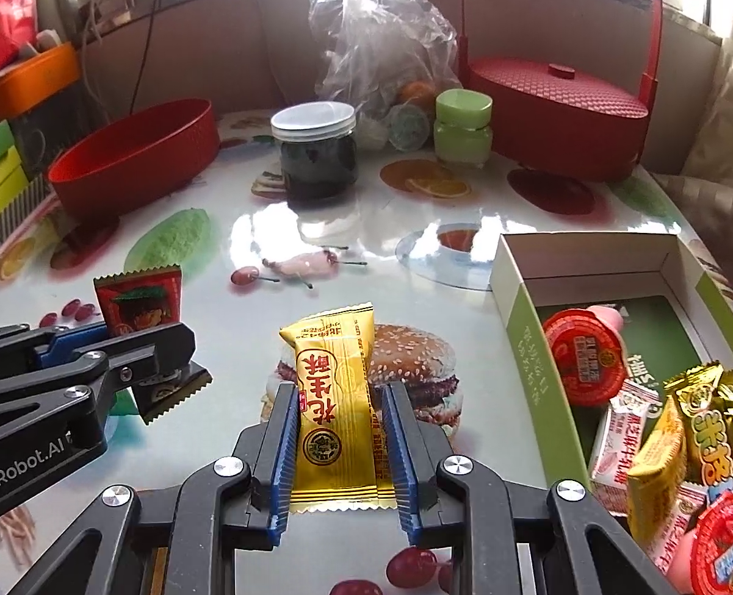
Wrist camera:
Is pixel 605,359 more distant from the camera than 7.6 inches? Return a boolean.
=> False
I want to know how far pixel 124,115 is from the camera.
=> 19.6 inches
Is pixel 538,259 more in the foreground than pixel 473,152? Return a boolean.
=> True
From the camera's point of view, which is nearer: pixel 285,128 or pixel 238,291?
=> Pixel 238,291
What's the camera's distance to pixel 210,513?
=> 2.4 inches
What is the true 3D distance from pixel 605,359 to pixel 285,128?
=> 10.3 inches
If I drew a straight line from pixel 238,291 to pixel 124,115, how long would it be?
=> 21.1 inches
